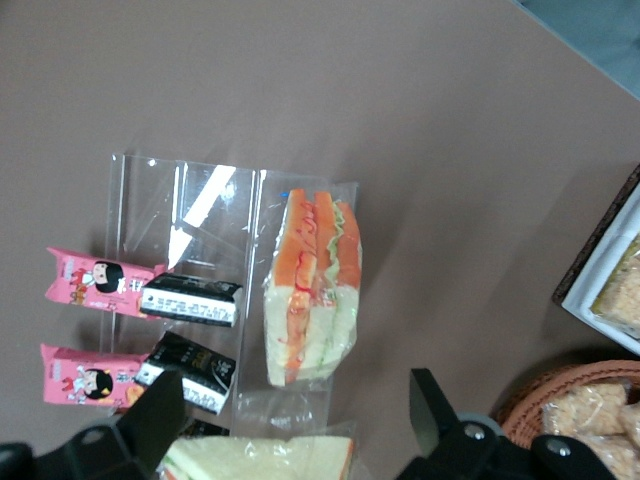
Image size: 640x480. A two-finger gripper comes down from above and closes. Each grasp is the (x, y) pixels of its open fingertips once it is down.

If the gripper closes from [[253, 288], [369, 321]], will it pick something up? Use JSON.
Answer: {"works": true}

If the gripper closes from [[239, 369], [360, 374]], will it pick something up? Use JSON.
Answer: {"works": false, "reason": "slips"}

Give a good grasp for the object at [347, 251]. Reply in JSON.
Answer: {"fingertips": [[246, 307], [374, 318]]}

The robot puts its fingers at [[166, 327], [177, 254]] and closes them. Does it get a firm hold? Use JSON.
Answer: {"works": true}

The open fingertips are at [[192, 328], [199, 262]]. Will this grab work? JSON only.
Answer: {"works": true}

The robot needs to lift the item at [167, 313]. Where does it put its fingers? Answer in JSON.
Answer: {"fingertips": [[184, 334], [203, 255]]}

